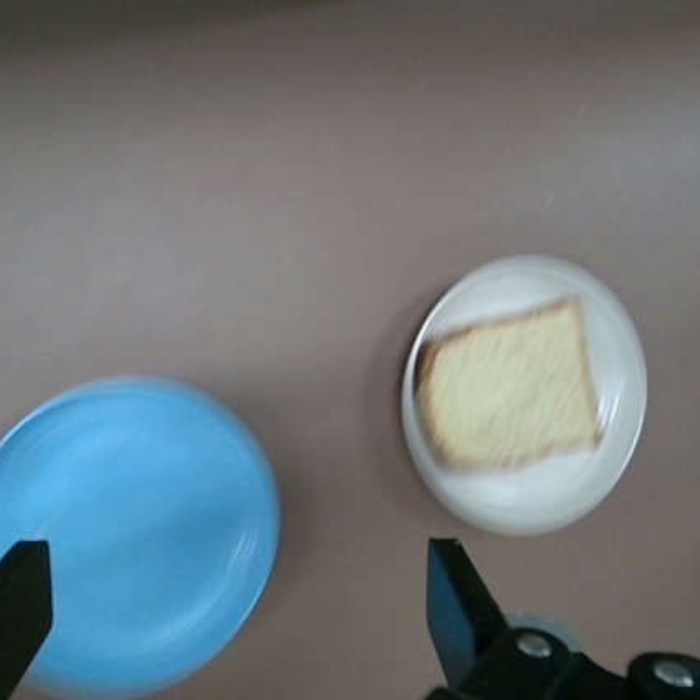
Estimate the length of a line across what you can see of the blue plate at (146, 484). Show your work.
True size ≈ 20.1 cm
Opposite edges: (28, 416), (214, 655)
Size in pixels = √((214 - 28)² + (655 - 416)²) = 303 px
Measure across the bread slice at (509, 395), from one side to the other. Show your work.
True size ≈ 11.0 cm
Opposite edges: (490, 322), (527, 462)
Size in pixels = √((527 - 490)² + (462 - 322)²) = 145 px
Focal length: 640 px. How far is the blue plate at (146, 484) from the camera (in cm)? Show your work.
Depth = focal length · true size / size in pixels = 640 · 20.1 / 303 = 42.5 cm
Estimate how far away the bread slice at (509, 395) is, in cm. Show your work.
Depth = focal length · true size / size in pixels = 640 · 11.0 / 145 = 48.6 cm
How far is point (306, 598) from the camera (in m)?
0.461
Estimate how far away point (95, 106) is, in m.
0.441
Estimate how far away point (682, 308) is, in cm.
52.8
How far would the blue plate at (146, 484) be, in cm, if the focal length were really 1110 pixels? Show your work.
Depth = focal length · true size / size in pixels = 1110 · 20.1 / 303 = 73.6 cm
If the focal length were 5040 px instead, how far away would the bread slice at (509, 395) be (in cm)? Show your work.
Depth = focal length · true size / size in pixels = 5040 · 11.0 / 145 = 382.3 cm
